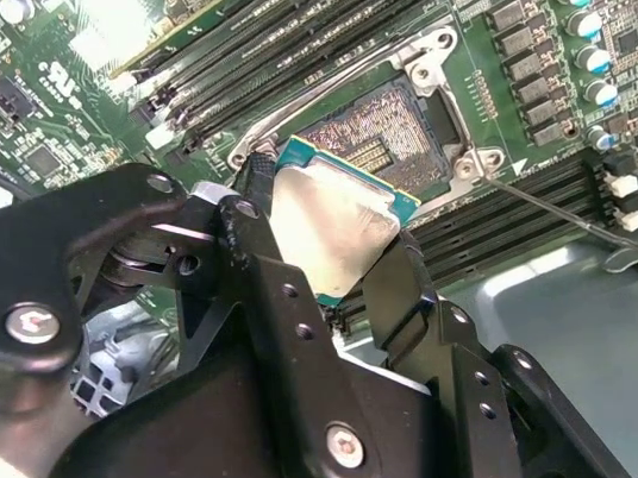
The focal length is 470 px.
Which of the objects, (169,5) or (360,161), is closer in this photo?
(169,5)

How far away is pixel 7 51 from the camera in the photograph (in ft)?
0.573

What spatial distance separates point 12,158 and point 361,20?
15.8 centimetres

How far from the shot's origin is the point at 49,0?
0.165 m

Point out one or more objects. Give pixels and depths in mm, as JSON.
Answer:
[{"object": "cpu", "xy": [335, 230], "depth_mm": 145}, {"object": "thin metal lever", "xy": [551, 208], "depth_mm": 210}]

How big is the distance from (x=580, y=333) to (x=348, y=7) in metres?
0.161

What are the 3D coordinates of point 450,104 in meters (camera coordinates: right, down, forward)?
(0.051, -0.053, 0.187)

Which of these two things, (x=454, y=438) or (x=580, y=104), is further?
(x=580, y=104)

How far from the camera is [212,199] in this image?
0.391 feet

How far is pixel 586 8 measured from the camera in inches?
6.81

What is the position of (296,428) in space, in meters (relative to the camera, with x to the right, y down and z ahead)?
(-0.003, 0.025, 0.061)

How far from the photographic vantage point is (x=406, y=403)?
3.37 inches

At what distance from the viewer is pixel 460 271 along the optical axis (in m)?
0.238

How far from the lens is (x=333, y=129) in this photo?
192 millimetres

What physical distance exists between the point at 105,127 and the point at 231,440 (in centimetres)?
16.9

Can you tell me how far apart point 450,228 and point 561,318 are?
6.2cm

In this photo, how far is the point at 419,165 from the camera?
203mm

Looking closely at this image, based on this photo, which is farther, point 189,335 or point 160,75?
point 160,75
